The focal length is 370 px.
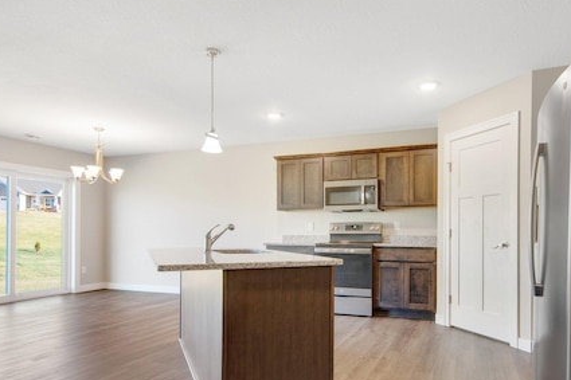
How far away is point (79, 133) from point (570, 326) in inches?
230

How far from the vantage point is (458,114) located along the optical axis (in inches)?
149

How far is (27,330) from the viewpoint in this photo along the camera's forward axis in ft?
13.1

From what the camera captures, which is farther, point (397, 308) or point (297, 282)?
point (397, 308)

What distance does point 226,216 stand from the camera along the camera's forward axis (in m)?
6.09

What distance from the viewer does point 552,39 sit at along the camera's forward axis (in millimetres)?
2486

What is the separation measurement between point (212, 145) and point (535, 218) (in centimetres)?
224

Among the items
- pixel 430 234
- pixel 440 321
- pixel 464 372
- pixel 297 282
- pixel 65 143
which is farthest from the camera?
pixel 65 143

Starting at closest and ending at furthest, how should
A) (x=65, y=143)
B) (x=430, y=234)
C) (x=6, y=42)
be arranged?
(x=6, y=42) → (x=430, y=234) → (x=65, y=143)

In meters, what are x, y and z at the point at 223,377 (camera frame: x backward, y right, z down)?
(-1.73, -0.29, 0.90)

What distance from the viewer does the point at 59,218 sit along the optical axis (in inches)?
258

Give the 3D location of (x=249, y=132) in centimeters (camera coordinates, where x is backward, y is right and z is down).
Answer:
(-530, -46, -77)

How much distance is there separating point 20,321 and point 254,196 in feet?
10.5

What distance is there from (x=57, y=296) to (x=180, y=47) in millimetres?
5106

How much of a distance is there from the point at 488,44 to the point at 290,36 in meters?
1.40

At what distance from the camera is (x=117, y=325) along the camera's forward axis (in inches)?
163

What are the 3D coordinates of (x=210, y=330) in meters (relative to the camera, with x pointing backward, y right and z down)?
(-2.03, -0.40, 0.78)

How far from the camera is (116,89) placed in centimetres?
378

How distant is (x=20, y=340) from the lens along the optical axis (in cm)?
363

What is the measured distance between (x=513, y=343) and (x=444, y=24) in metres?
2.64

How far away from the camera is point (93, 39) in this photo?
2.82m

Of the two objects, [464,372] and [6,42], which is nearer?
[464,372]

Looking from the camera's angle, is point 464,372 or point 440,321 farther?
point 440,321
